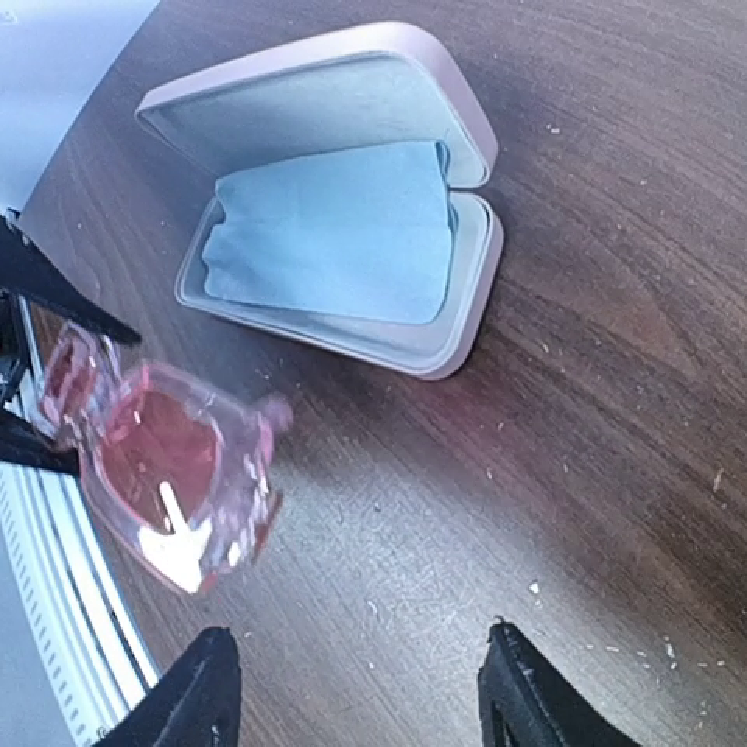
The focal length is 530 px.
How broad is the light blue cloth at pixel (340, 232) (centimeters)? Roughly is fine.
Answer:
7 cm.
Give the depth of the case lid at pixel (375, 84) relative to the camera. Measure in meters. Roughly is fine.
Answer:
0.15 m.
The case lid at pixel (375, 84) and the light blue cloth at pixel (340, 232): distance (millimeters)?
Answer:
73 mm.
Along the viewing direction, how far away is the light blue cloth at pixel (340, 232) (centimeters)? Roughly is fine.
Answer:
21 cm.
